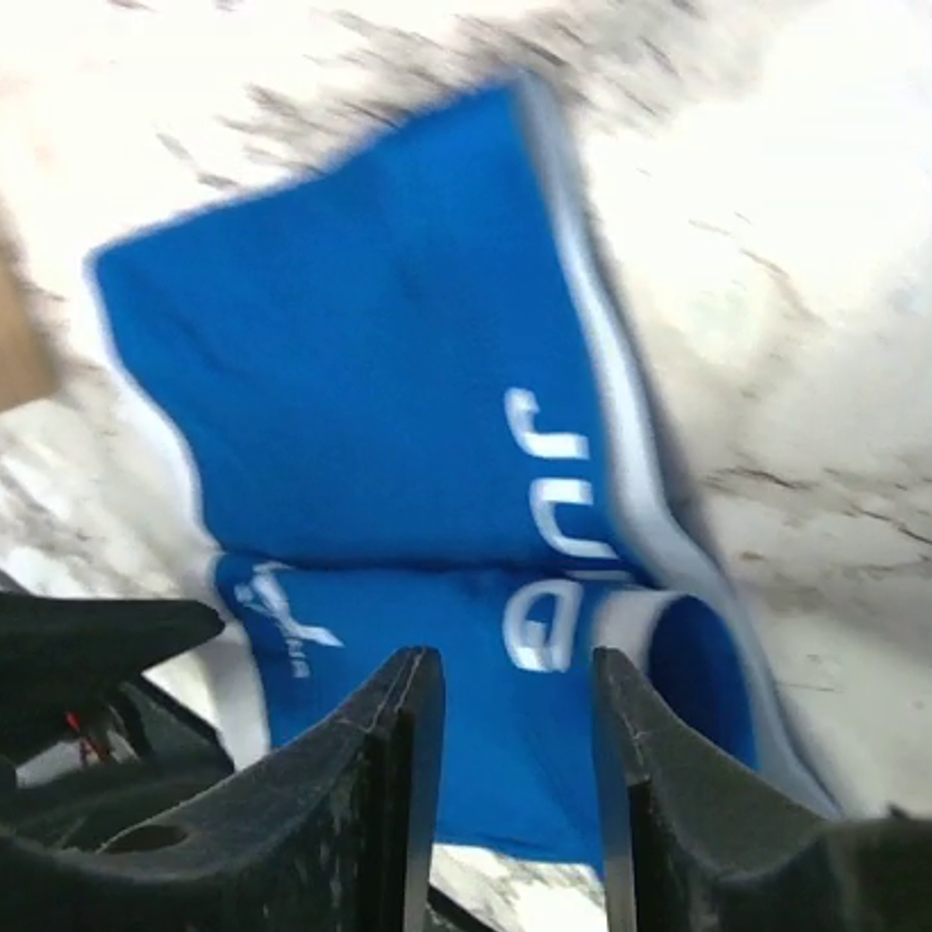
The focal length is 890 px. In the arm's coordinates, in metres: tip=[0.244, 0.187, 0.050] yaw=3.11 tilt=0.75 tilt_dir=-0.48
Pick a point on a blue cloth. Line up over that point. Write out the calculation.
Blue cloth: at (358, 342)
Going straight down, the gripper lands at: (585, 615)
Error right in the image ~ -0.070 m
Error up in the image ~ 0.033 m
Image right, in the arm's axes = (cos(yaw), sin(yaw)) = (cos(3.11), sin(3.11)) = (-1.000, 0.032)
Image up, in the arm's axes = (-sin(yaw), cos(yaw)) = (-0.032, -1.000)
Move = error right * image right + error up * image up = -0.070 * (-1.000, 0.032) + 0.033 * (-0.032, -1.000) = (0.069, -0.035) m
Target = tip + move = (0.244, 0.187) + (0.069, -0.035) = (0.313, 0.152) m
Length of the move = sqrt(0.069**2 + (-0.035)**2) = 0.077 m
Lined up to begin with (within 0.02 m)? 0.077 >= 0.02, so no
